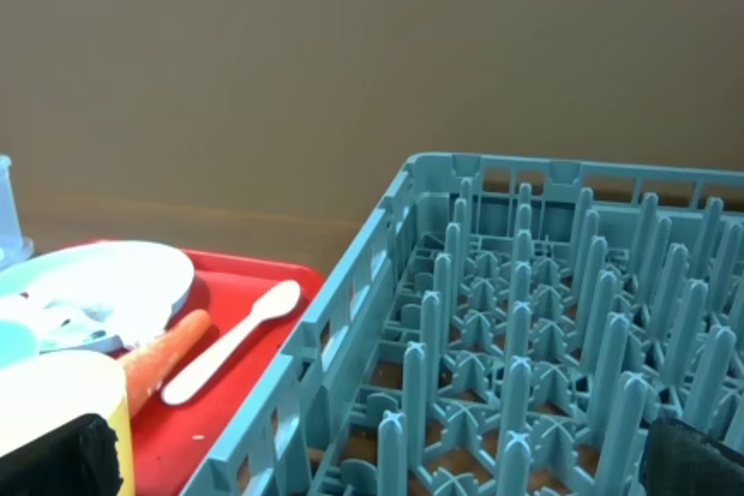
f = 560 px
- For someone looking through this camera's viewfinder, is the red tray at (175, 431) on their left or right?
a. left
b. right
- a
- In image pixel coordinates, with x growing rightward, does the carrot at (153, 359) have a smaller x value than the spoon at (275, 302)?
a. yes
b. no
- a
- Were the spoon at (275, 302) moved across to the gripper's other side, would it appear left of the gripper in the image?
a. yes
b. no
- b
